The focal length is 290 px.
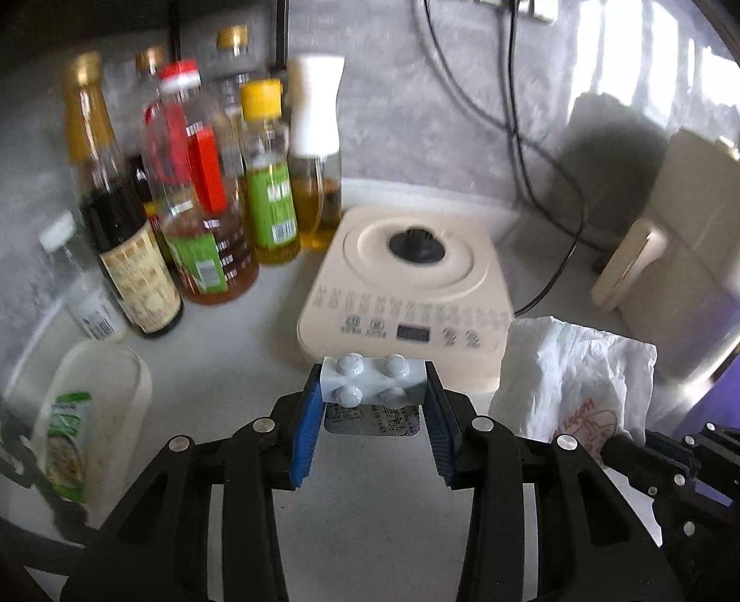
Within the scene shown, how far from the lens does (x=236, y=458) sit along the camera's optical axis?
0.06 metres

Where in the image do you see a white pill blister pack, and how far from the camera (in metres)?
[374, 385], 0.104 metres

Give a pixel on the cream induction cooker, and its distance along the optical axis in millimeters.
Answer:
(409, 279), 250 millimeters

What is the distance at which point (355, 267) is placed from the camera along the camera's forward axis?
0.844 feet

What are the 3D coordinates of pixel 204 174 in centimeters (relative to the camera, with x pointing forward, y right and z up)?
(17.0, -11.9, 9.1)

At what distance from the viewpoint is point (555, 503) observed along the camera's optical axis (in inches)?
1.85

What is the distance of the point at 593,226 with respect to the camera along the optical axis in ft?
1.04

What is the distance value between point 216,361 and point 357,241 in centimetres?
17.3

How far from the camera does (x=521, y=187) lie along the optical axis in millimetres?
307

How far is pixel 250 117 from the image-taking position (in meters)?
0.19

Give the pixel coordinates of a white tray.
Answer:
[111, 373]

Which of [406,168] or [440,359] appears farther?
[406,168]

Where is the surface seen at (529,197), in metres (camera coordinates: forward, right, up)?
(0.313, 0.203, 0.131)

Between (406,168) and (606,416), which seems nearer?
(606,416)

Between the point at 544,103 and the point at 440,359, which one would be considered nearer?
the point at 440,359

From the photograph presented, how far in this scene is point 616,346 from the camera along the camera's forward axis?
0.11 m

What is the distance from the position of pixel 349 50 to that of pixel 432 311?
0.28m

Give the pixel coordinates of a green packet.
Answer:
(64,444)

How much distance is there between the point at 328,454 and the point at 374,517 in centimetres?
5.1

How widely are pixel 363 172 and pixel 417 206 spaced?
0.08m

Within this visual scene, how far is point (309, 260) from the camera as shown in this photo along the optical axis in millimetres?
305
